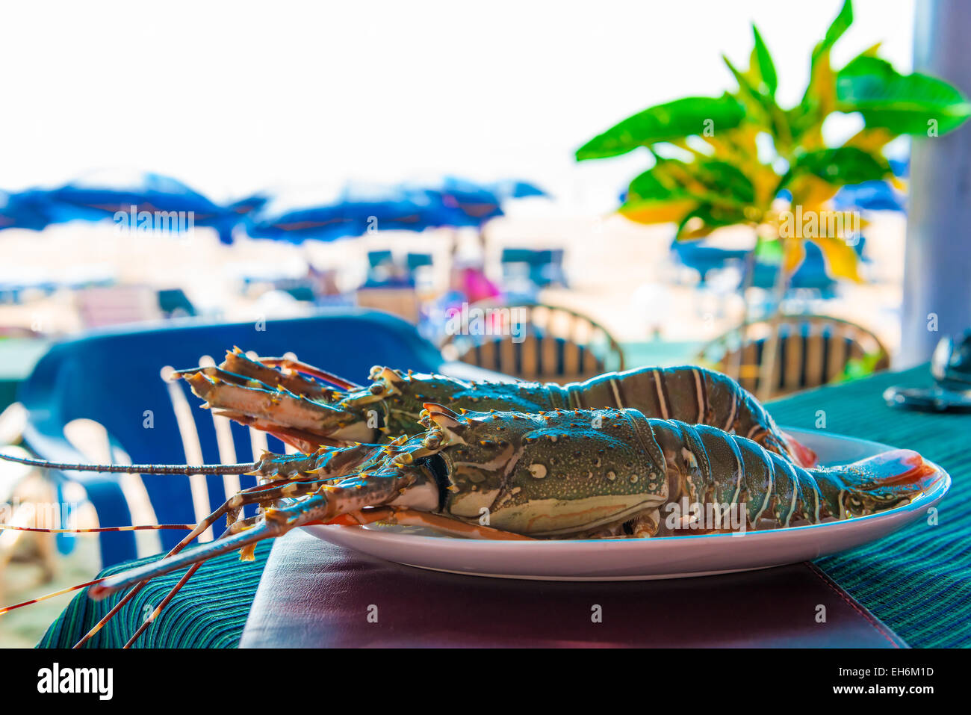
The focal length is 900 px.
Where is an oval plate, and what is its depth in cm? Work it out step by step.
Position in the image: (649, 550)
Edge pixels: (309, 530), (950, 487)
Apparent size = √((950 - 309)² + (530 - 487)²) = 642 px
Physical size ≈ 30.8 cm
Depth = focal length × physical size / apparent size = 900 × 30.8 / 642 = 43.2 cm
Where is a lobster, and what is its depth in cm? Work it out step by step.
Position in the image: (410, 391)
Edge pixels: (177, 377), (813, 455)
Apparent size = √((813 - 177)² + (455 - 377)²) = 641 px
Physical size ≈ 41.3 cm
Depth = focal length × physical size / apparent size = 900 × 41.3 / 641 = 58.0 cm
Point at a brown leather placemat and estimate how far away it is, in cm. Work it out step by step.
Position in the image: (541, 609)
Edge pixels: (259, 599), (900, 643)
Apparent size = √((900 - 259)² + (643 - 599)²) = 643 px
Physical size ≈ 31.5 cm
Depth = focal length × physical size / apparent size = 900 × 31.5 / 643 = 44.1 cm
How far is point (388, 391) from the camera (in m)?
0.57
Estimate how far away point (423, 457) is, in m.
0.46
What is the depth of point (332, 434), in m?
0.55
